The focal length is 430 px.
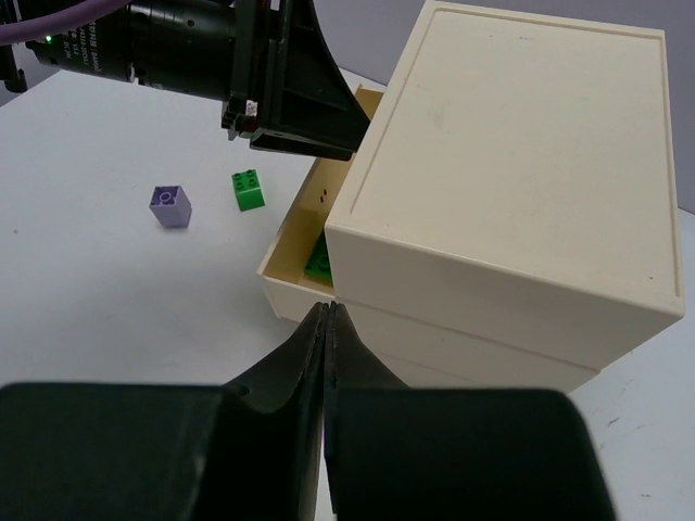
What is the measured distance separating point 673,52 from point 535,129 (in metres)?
0.281

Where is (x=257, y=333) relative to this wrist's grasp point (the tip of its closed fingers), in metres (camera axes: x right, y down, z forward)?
(-0.088, 0.053, 0.297)

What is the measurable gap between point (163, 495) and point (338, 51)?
713 millimetres

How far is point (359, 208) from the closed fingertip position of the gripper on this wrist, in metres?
0.088

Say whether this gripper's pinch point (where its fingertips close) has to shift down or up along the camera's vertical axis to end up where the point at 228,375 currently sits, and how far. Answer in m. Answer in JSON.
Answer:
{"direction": "down", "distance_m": 0.092}

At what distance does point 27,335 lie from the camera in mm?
458

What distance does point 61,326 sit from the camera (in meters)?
0.462

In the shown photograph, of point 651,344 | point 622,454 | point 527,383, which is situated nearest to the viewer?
point 527,383

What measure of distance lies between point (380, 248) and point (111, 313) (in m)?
0.378

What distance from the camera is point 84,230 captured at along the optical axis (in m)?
0.530

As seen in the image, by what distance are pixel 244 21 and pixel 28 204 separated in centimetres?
48.8

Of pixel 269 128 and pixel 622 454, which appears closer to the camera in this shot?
pixel 269 128

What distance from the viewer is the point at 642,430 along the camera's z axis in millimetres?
379

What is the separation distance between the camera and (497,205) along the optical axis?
221 mm

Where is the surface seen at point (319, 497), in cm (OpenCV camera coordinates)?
(-0.5, 3.9, 7.1)

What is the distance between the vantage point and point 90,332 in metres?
0.456

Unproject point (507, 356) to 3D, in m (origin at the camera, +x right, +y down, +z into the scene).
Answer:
(0.104, 0.058, 0.276)

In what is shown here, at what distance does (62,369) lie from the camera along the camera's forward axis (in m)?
0.436

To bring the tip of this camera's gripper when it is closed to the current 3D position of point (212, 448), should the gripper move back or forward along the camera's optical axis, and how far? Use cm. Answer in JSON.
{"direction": "back", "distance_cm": 11.5}

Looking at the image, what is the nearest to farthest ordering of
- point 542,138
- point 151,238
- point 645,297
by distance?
1. point 645,297
2. point 542,138
3. point 151,238

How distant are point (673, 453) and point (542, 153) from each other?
1.032 ft

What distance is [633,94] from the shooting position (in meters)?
0.261

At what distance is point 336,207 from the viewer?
223mm

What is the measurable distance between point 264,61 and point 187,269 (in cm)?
30.9

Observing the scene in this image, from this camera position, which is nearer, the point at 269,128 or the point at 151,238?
the point at 269,128

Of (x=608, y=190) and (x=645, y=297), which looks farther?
(x=608, y=190)

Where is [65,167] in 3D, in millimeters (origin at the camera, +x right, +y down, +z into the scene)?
(-396, -139, 590)
